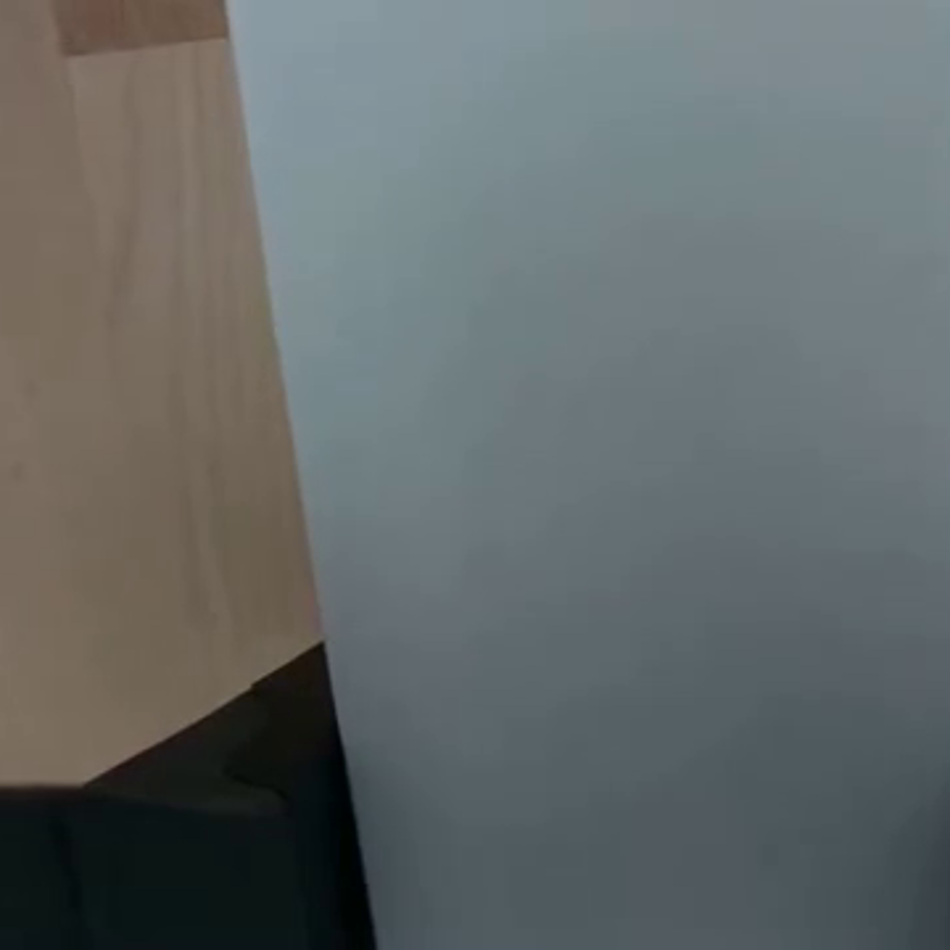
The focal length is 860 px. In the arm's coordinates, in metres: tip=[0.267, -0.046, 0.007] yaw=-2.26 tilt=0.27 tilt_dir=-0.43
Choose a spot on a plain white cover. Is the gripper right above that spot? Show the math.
Plain white cover: pixel (626, 397)
Spot straight below the gripper: (636, 625)
Offset right in the picture ≈ -0.002 m
Offset up in the picture ≈ 0.029 m
Picture right, in the arm's axes = (cos(yaw), sin(yaw)) = (cos(-2.26), sin(-2.26)) = (-0.636, -0.772)
Picture up, in the arm's axes = (-sin(yaw), cos(yaw)) = (0.772, -0.636)
Move = offset right · picture right + offset up · picture up = -0.002 · (-0.636, -0.772) + 0.029 · (0.772, -0.636) = (0.024, -0.017) m
New position = tip + move = (0.267, -0.046) + (0.024, -0.017) = (0.291, -0.063) m
Distance to move = √(0.024² + (-0.017)²) = 0.029 m
Lined up (within 0.02 m)? 0.029 ≥ 0.02, so no
